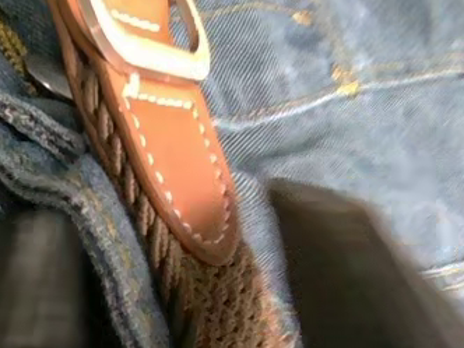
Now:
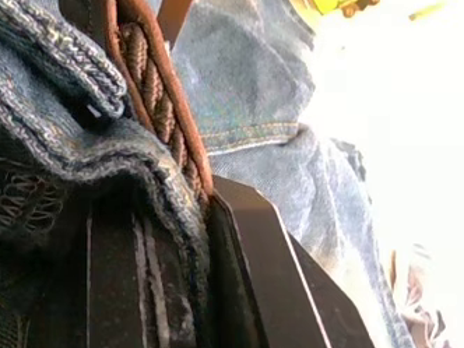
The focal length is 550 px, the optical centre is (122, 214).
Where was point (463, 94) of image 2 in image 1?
out of view
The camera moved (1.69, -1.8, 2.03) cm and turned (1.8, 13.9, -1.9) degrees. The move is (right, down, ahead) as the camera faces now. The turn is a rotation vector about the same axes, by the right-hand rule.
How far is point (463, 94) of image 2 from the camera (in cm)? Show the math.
Same point in image 1: out of view, so can't triangulate
Depth by eye ≈ 53.7 cm
